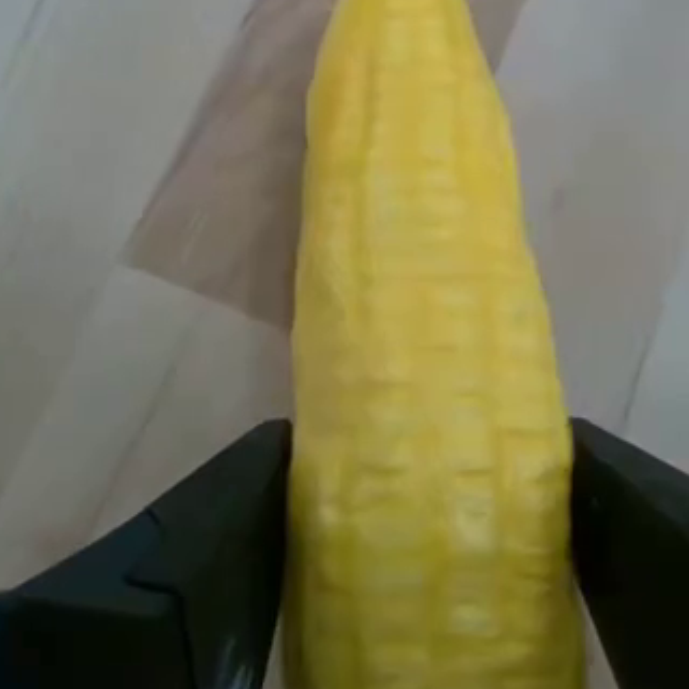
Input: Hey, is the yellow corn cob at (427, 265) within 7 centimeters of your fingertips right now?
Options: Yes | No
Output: Yes
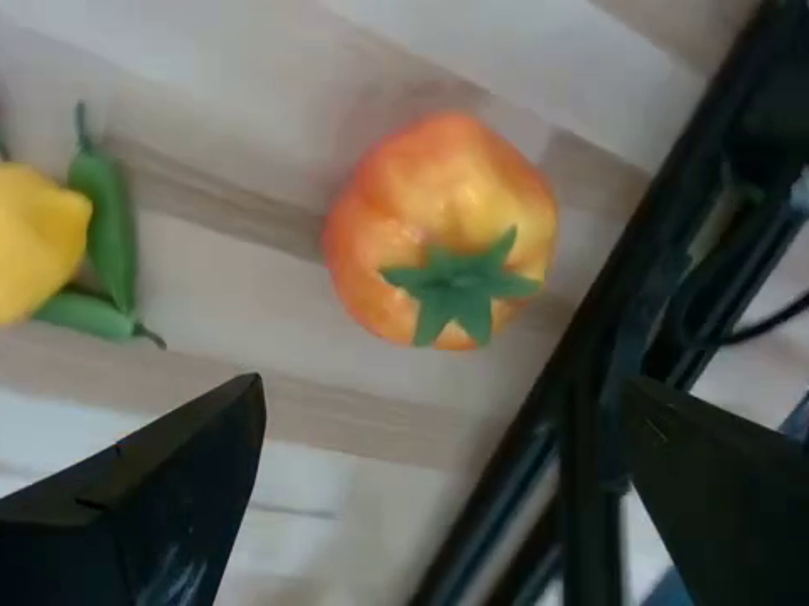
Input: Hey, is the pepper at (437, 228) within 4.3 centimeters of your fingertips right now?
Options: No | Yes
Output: No
